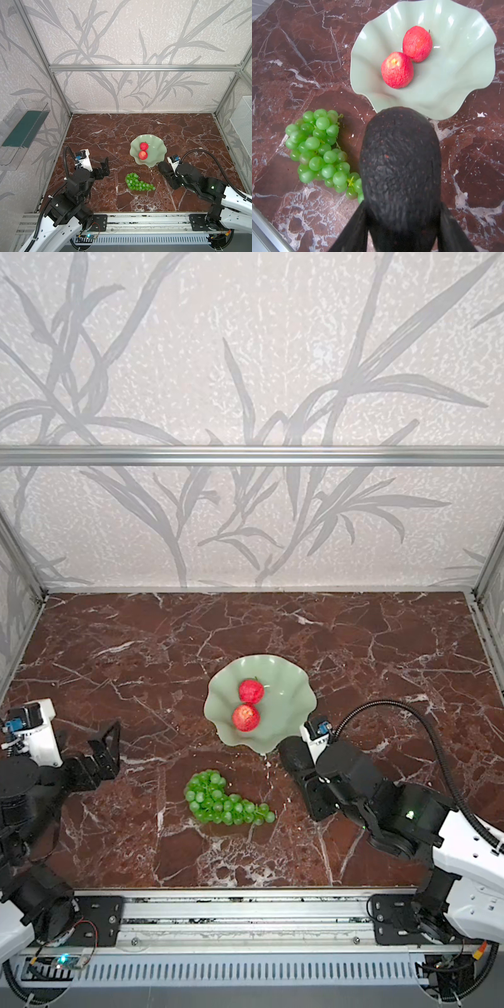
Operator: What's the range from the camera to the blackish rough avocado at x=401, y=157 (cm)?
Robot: 7.5 cm.
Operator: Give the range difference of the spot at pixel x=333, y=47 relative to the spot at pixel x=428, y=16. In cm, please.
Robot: 11.9 cm.
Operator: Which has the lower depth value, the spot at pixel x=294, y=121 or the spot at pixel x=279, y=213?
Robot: The spot at pixel x=279, y=213.
